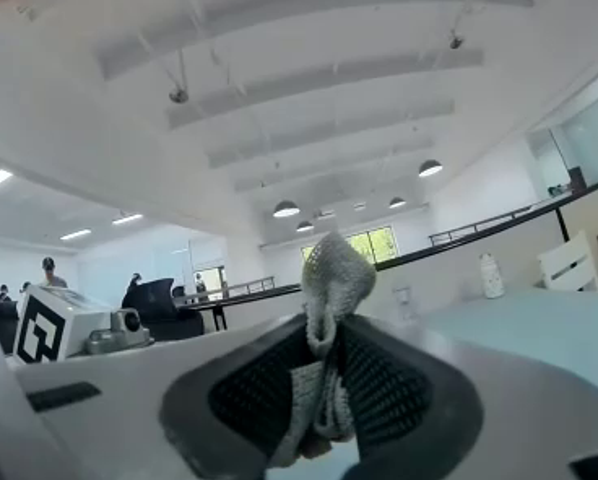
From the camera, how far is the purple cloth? I can't spot any purple cloth.
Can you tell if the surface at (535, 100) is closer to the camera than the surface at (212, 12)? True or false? False.
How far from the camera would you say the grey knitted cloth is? 0.10 meters.
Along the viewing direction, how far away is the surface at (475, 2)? 1.58 meters.
